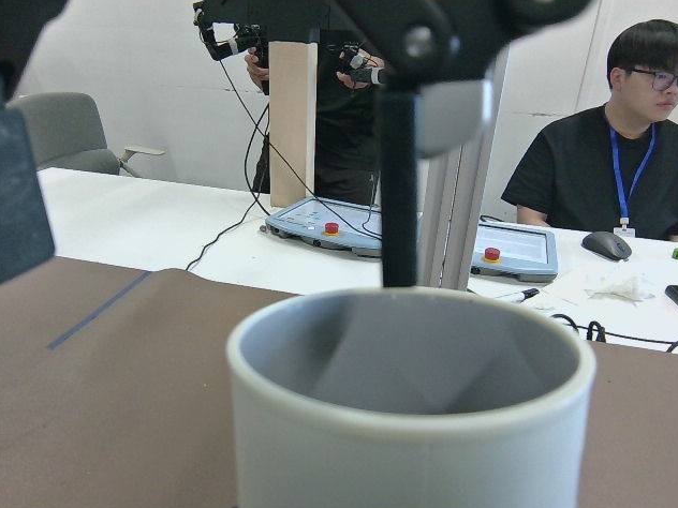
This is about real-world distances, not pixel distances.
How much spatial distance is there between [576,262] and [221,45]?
944 mm

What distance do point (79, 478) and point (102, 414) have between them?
0.072 metres

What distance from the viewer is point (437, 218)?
54.3 cm

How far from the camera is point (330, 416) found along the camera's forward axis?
3.43 inches

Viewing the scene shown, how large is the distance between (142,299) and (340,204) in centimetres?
66.6

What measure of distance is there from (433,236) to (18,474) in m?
0.437

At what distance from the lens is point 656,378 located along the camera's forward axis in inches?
20.84

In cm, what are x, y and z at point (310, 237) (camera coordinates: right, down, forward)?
(-6.0, -3.5, 103.9)

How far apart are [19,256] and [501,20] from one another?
0.400 ft

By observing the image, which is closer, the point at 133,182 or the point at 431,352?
the point at 431,352

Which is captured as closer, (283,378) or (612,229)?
(283,378)

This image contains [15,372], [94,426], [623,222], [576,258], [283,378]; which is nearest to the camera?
[283,378]

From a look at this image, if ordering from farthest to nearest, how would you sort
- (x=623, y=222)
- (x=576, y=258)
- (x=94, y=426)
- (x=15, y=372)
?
(x=623, y=222) > (x=576, y=258) > (x=15, y=372) > (x=94, y=426)

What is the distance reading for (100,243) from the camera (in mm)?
1021

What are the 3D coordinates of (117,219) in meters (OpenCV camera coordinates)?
(-0.512, -0.081, 1.149)

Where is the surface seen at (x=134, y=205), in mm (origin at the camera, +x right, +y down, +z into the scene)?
(-512, -122, 1245)

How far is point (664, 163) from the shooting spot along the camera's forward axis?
4.425ft

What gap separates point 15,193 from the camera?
105 millimetres

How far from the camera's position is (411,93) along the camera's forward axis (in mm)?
116

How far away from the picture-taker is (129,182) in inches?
55.39

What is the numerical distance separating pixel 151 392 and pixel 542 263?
0.767 metres

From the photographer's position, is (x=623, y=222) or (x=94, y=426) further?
(x=623, y=222)

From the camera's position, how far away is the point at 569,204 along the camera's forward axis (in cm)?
140.7
